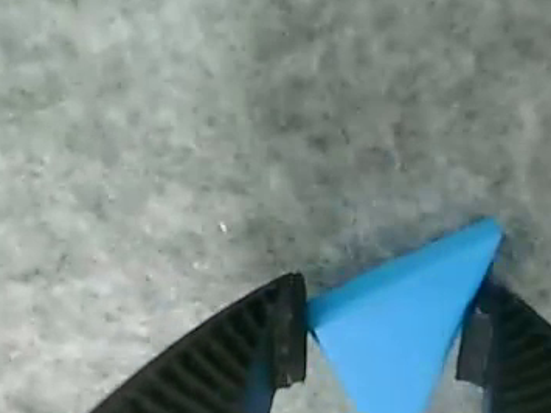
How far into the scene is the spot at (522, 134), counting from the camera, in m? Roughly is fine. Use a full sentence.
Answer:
From where the picture was taken, the spot at (522, 134) is about 0.11 meters away.
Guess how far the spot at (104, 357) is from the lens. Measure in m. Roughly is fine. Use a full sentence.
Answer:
The distance between the lens and the spot at (104, 357) is 0.14 meters.
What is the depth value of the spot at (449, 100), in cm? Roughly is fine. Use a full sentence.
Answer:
From where the picture was taken, the spot at (449, 100) is about 11 centimeters away.
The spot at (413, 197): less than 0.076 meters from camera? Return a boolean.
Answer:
False
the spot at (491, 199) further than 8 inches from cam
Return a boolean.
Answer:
False
